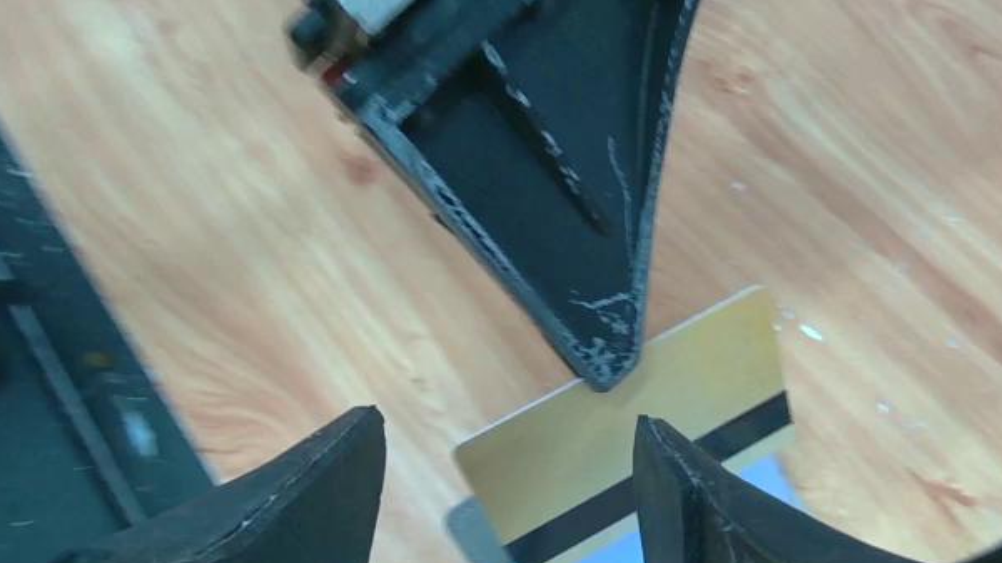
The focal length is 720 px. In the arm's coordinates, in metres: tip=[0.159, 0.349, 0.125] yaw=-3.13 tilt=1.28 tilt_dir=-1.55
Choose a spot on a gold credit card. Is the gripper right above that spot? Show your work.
Gold credit card: pixel (543, 463)
Spot straight below the gripper: (509, 447)
Error right in the picture ~ 0.008 m
Error up in the picture ~ -0.001 m
Picture right, in the arm's axes = (cos(yaw), sin(yaw)) = (cos(-3.13), sin(-3.13)) = (-1.000, -0.012)
Picture up, in the arm's axes = (-sin(yaw), cos(yaw)) = (0.012, -1.000)
Move = error right * picture right + error up * picture up = 0.008 * (-1.000, -0.012) + (-0.001) * (0.012, -1.000) = (-0.008, 0.001) m
New position = tip + move = (0.159, 0.349) + (-0.008, 0.001) = (0.151, 0.350) m
Distance to move = sqrt((-0.008)**2 + 0.001**2) = 0.008 m
Lined up (within 0.02 m)? 0.008 < 0.02, so yes
